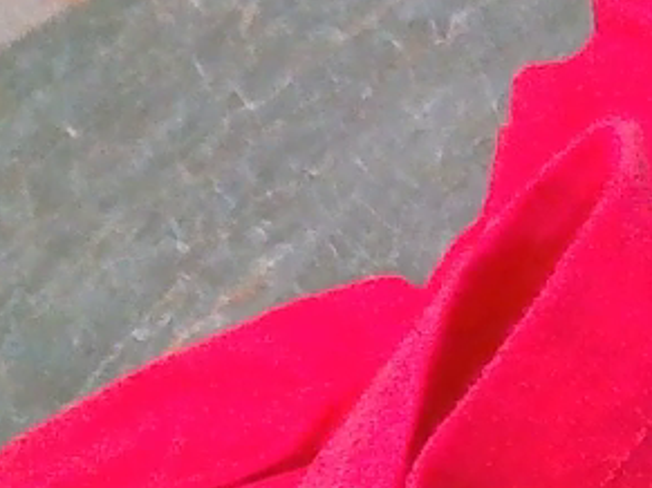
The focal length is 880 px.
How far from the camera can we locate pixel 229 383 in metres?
0.388

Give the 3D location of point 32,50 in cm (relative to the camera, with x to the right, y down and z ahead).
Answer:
(-18.5, -12.2, 62.8)

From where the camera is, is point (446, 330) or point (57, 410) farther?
point (57, 410)

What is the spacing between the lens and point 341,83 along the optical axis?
440 mm

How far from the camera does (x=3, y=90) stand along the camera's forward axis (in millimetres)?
631

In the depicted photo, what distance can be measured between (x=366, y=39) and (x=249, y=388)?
0.587 ft

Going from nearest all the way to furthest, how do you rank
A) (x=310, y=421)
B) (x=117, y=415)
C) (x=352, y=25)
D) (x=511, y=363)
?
(x=511, y=363) → (x=310, y=421) → (x=117, y=415) → (x=352, y=25)

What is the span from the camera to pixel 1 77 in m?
0.640

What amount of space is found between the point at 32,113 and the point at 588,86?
385 mm

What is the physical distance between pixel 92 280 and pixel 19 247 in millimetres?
77

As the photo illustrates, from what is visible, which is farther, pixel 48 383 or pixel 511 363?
pixel 48 383

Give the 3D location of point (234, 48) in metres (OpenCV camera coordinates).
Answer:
(-0.046, -0.103, 0.500)

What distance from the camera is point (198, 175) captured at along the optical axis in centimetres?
47.9

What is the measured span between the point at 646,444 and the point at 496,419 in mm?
18

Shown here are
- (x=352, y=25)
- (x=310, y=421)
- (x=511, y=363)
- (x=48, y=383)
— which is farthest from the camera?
(x=48, y=383)

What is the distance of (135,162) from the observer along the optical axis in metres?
0.515

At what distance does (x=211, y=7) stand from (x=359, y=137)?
15.5 centimetres

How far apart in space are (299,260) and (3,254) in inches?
9.08

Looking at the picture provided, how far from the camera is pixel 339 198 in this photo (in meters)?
0.412

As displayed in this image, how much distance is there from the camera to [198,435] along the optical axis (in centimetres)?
38.6

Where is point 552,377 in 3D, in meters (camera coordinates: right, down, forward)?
(0.023, 0.013, 0.085)

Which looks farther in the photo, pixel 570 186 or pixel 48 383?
pixel 48 383

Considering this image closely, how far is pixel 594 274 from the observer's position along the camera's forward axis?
0.280ft
